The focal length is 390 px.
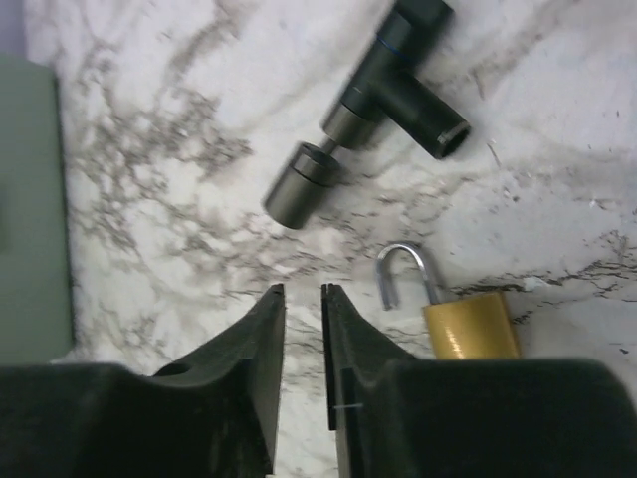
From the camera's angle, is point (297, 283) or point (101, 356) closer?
point (297, 283)

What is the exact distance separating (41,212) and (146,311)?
243 mm

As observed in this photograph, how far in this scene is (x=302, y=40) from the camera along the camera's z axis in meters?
0.231

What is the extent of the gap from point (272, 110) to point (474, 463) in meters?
0.249

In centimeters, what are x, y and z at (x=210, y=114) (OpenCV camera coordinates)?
(-8.5, -9.7, 29.7)

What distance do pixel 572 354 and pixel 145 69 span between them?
1.283 ft

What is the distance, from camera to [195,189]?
1.044 feet

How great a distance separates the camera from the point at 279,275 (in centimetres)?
26.0

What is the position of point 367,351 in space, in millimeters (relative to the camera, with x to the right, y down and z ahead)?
(10, 23, 82)

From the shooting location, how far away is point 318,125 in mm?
228

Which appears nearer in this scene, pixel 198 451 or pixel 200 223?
pixel 198 451

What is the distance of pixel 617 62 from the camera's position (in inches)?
5.36

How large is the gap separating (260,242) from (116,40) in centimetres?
29.3

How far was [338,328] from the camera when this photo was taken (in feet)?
0.319

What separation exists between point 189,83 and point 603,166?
289mm

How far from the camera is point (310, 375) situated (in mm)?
248

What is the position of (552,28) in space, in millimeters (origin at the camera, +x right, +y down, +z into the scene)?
(89, -82, 148)

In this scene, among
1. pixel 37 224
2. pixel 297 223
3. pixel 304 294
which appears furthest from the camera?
pixel 37 224

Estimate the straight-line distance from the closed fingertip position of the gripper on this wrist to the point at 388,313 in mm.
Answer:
73

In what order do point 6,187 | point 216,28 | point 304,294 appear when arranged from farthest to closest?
point 6,187 > point 216,28 > point 304,294

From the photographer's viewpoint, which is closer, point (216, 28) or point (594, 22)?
point (594, 22)

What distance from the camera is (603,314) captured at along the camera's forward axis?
14.4 cm

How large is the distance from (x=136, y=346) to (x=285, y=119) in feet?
1.028

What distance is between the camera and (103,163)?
0.440 m

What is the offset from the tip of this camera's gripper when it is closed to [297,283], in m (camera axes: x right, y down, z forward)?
(-0.010, 0.007, 0.101)

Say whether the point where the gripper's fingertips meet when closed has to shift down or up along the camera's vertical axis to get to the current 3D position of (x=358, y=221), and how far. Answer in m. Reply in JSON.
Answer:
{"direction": "up", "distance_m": 0.031}

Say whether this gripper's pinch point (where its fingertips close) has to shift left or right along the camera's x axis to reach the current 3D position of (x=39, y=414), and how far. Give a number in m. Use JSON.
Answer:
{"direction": "left", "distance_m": 0.017}
